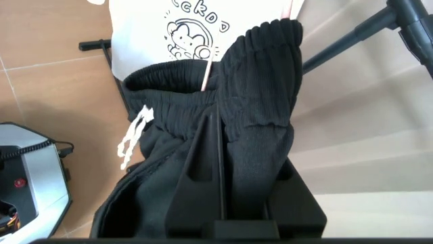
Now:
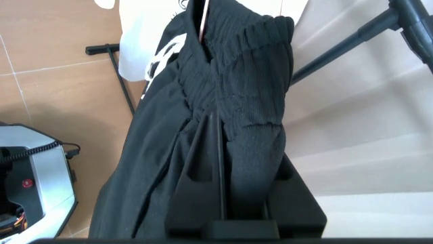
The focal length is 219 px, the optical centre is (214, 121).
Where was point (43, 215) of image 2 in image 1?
[36, 215]
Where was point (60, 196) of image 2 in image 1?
[54, 195]
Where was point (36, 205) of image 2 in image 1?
[29, 205]
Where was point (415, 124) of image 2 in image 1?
[411, 123]
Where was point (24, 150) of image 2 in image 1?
[16, 149]
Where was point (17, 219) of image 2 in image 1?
[11, 219]
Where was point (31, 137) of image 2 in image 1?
[23, 136]
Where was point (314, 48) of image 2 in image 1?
[311, 46]
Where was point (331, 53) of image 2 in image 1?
[328, 52]
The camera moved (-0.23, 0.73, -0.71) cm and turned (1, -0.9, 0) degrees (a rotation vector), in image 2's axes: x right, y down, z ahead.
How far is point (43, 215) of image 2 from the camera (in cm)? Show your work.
Same point in image 1: (36, 215)
Lens distortion: small
Corrected for the turn = (36, 215) rotated by (-1, 0.9, 0) degrees = (40, 218)
Parallax in x = 40 - 43 = -3 px, too small to triangulate
Depth by eye ≈ 77.1 cm
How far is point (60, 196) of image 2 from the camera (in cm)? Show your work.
Same point in image 1: (54, 195)
Lens distortion: small
Corrected for the turn = (54, 195) rotated by (-1, 0.9, 0) degrees = (58, 198)
Parallax in x = 58 - 60 = -2 px, too small to triangulate
Depth by eye ≈ 81.2 cm
